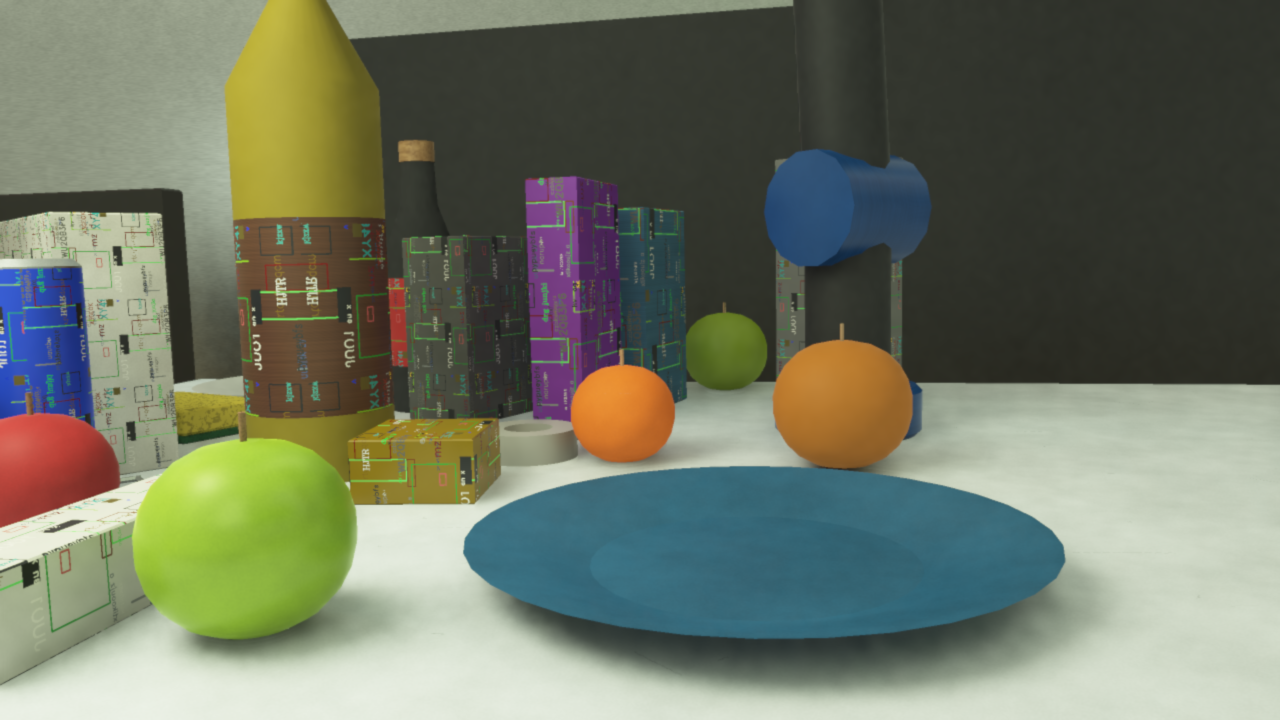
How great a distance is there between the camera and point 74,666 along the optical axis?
0.315 m

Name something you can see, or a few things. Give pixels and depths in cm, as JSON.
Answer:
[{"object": "plate", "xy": [764, 552], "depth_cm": 40.6}]

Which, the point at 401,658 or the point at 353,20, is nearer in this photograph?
the point at 401,658

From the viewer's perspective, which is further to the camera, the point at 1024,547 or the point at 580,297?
the point at 580,297

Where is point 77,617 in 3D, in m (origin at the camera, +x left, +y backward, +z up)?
(0.192, -0.332, -0.088)

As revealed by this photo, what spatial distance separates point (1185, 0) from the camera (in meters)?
0.994

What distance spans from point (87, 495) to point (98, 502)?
0.184ft

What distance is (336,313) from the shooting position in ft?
1.841

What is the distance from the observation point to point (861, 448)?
0.550 metres

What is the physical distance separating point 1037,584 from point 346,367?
1.301 ft

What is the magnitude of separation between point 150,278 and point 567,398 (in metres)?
0.279

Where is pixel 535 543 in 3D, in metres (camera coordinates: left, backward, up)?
(0.043, -0.401, -0.076)

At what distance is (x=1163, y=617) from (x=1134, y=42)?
33.82 inches

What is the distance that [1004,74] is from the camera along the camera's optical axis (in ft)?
3.404

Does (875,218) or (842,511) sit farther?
(875,218)

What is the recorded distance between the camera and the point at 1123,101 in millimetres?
1016

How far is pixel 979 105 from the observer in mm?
1046

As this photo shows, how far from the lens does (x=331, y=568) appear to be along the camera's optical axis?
32.8cm
